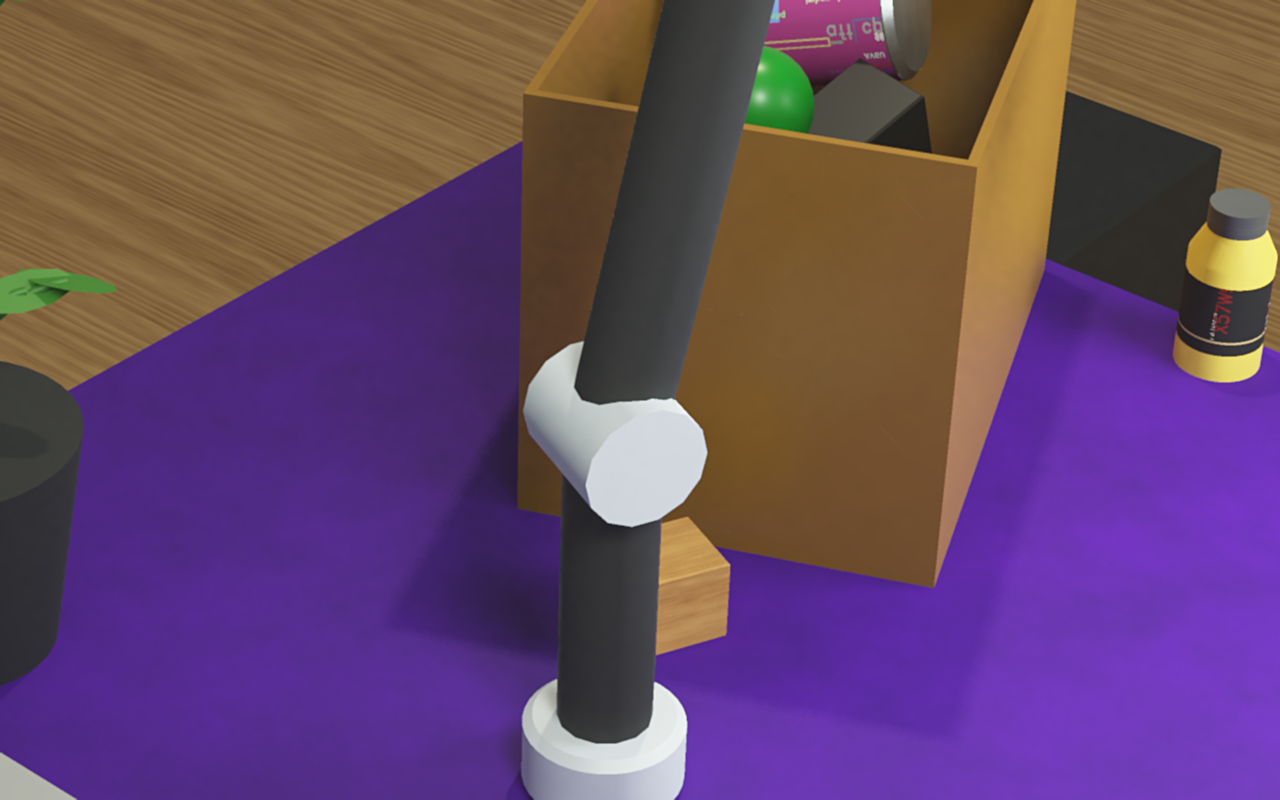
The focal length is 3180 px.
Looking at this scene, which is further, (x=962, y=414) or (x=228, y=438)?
(x=228, y=438)

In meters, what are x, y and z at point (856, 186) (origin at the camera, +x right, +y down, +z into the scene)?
(0.092, -0.091, 1.356)

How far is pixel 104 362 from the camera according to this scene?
321.8cm

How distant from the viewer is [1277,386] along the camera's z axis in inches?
63.34

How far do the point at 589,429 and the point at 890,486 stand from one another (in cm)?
26.0

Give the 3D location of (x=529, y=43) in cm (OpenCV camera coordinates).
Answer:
(-13.4, -43.1, 384.4)

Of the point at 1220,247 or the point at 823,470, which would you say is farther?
the point at 1220,247

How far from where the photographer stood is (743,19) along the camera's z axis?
114.0 centimetres

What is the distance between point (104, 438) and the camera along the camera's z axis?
60.44 inches

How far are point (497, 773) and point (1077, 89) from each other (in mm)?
2577

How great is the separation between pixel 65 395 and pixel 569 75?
0.266 metres

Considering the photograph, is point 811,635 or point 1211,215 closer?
point 811,635

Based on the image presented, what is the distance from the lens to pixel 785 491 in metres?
1.450

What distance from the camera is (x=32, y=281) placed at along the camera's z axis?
1330 mm

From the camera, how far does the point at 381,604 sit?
1.431 m

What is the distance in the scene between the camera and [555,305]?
4.694 feet

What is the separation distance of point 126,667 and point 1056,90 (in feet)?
1.812

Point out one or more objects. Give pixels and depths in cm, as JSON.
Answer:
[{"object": "bottle", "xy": [1227, 289], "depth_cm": 158.1}]
